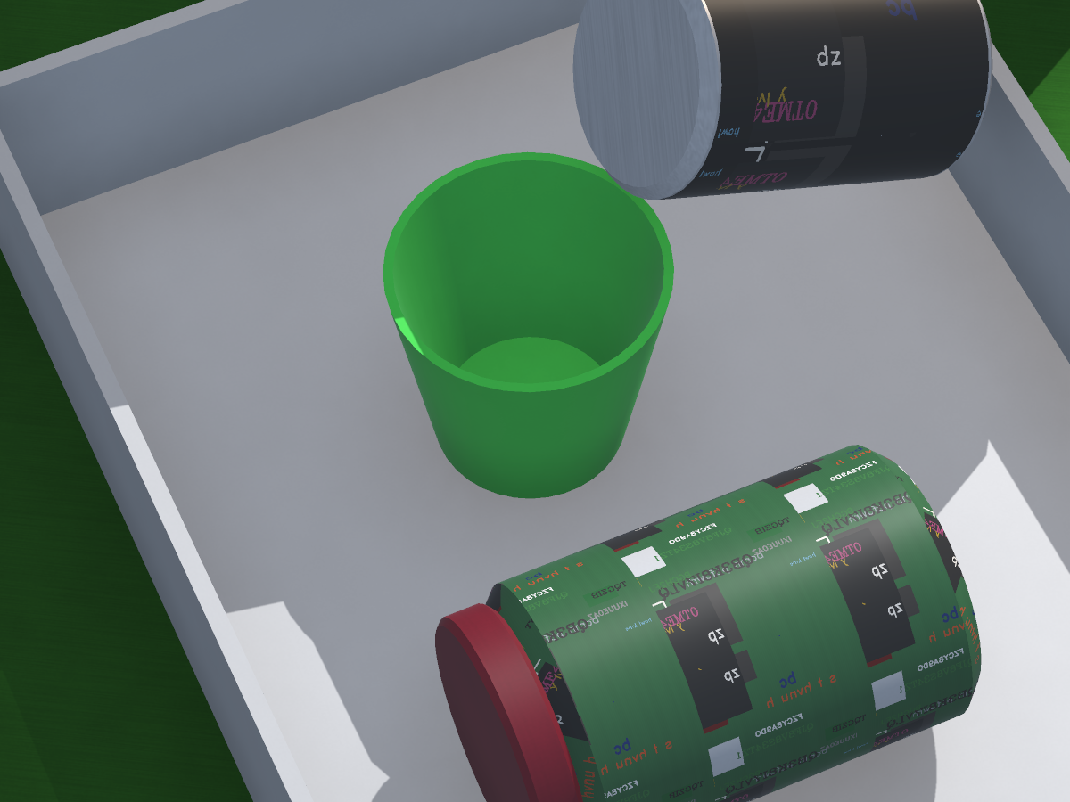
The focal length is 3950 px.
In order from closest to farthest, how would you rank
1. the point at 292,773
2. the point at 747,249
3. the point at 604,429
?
the point at 292,773 < the point at 604,429 < the point at 747,249

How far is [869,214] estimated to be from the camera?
128.8cm

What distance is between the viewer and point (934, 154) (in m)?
1.207

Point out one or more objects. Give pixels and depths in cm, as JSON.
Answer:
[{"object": "jar", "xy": [719, 645], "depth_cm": 110.8}]

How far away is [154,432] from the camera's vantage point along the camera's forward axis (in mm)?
1245

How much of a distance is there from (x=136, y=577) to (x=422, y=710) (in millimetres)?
101

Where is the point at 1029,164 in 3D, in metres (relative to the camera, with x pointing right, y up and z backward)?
(0.154, 0.074, -1.227)

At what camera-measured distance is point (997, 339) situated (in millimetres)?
1262

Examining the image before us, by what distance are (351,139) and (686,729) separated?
0.942 ft

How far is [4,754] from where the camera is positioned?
3.894 feet

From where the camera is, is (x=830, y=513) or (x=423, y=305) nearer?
(x=830, y=513)

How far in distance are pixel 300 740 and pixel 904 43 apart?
0.907ft

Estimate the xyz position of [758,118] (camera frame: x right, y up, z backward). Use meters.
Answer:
(0.065, 0.083, -1.156)

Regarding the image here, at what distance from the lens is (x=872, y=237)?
128.4 centimetres

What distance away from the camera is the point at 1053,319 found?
1256mm

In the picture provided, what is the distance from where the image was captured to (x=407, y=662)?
1.200 m

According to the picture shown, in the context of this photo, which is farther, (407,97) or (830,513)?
(407,97)

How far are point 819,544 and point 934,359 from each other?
0.153 m
